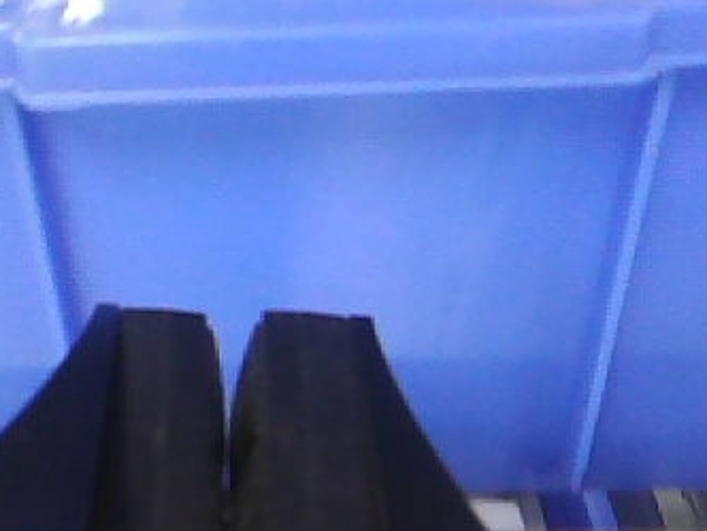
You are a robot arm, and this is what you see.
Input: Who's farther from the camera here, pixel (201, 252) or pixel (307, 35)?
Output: pixel (201, 252)
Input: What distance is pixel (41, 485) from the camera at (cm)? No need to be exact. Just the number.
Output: 8
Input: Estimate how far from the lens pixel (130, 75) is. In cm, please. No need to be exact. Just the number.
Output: 20
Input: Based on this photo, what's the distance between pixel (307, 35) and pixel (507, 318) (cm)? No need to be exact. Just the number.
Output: 11
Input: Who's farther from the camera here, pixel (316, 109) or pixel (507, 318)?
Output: pixel (507, 318)
